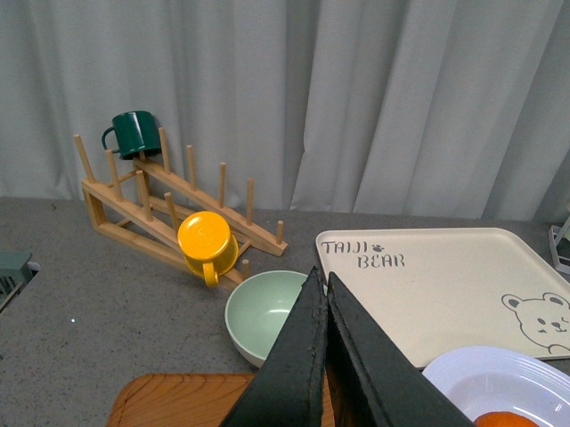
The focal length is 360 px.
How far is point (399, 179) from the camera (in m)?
0.670
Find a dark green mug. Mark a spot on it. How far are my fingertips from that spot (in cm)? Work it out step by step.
Where the fingertips would meet: pixel (320, 283), depth ≈ 10.2 cm
Dark green mug: pixel (135, 133), depth ≈ 59.9 cm
Forward = object depth - fingertip depth = 59.9 - 10.2 = 49.7 cm
Right of the fingertips ≈ -26.2 cm
Down from the fingertips ≈ -16.3 cm
Total distance = sqrt(forward^2 + right^2 + down^2) = sqrt(49.7^2 + (-26.2)^2 + (-16.3)^2) = 58.5 cm
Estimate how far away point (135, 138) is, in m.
0.600
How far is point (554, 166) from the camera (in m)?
0.663
